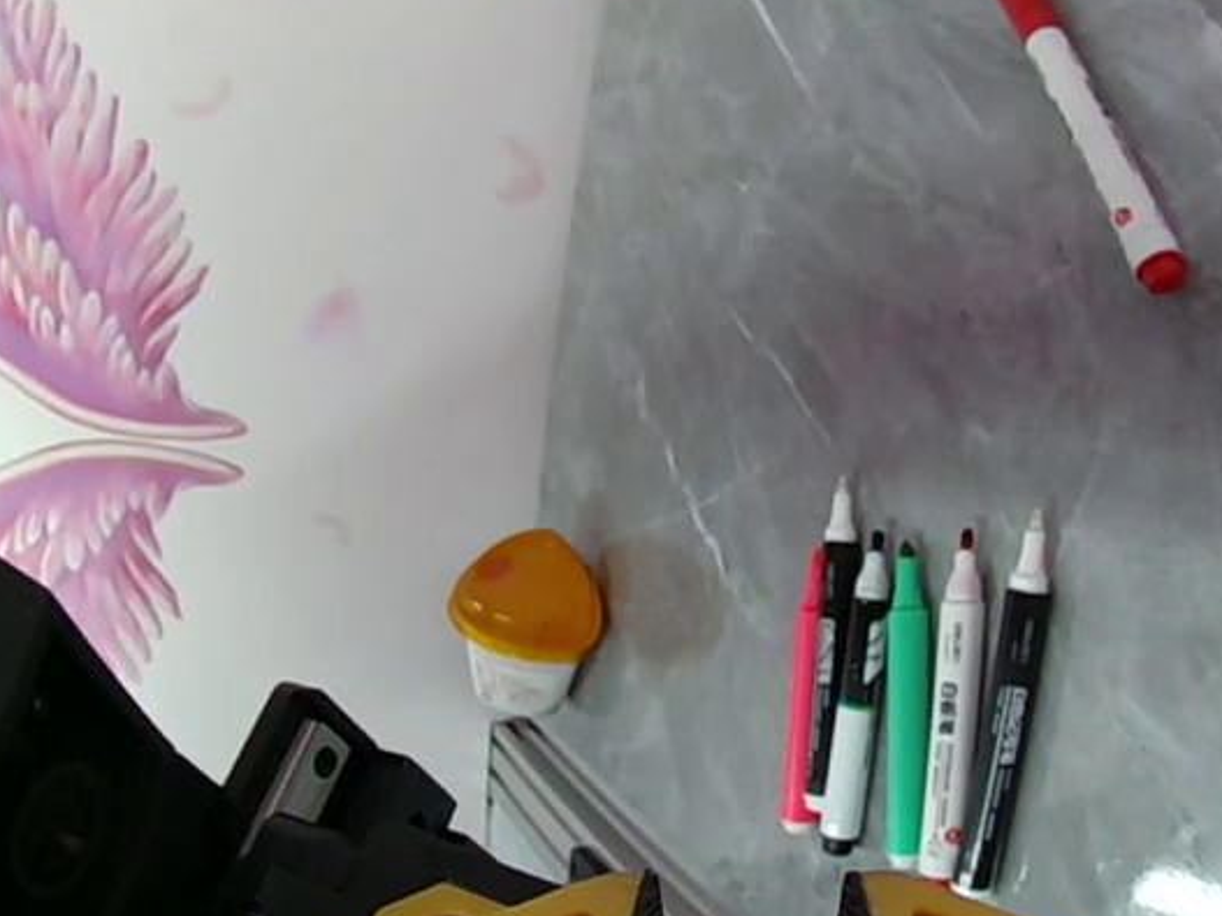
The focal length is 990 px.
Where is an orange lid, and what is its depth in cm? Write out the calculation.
Position in the image: (529, 601)
Edge pixels: (482, 557), (581, 655)
Size in pixels = sqrt((581 - 482)**2 + (655 - 557)**2) = 139 px
Real size ~ 8.6 cm
Depth = focal length * real size / size in pixels = 990 * 8.6 / 139 = 61.3 cm
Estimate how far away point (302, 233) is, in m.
0.70
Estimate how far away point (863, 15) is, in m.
0.43
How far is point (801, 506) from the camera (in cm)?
43.7
